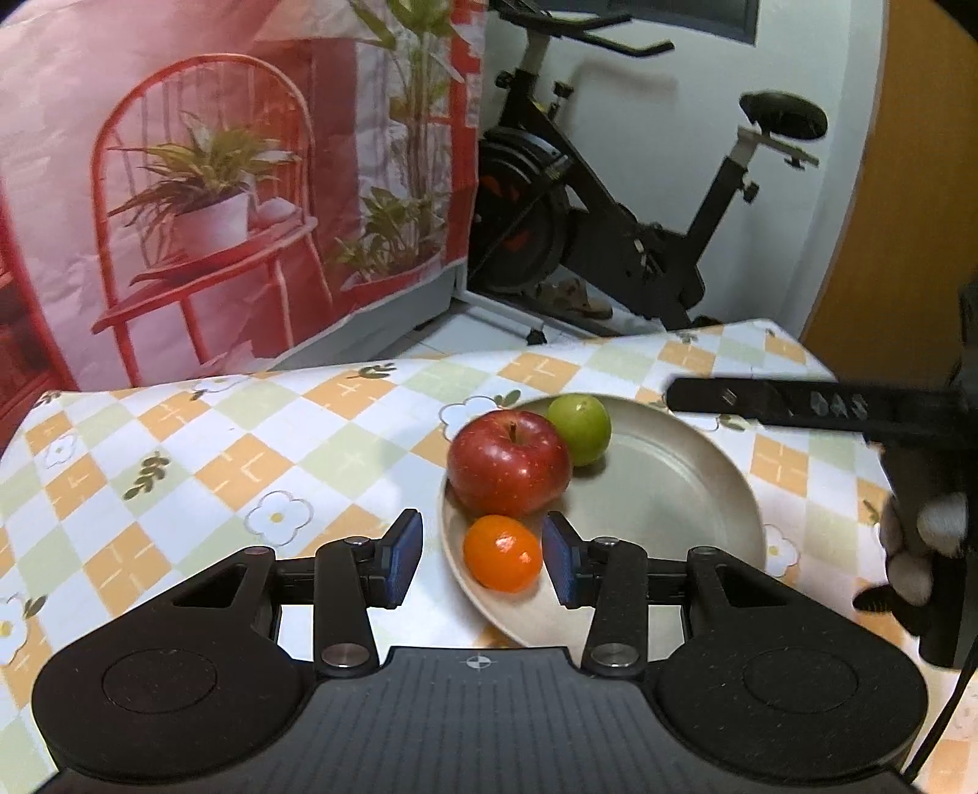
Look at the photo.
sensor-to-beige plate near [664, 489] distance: 11.1in
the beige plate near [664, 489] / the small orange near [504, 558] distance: 5.2in
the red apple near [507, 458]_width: 2.5in
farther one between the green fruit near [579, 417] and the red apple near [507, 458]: the green fruit
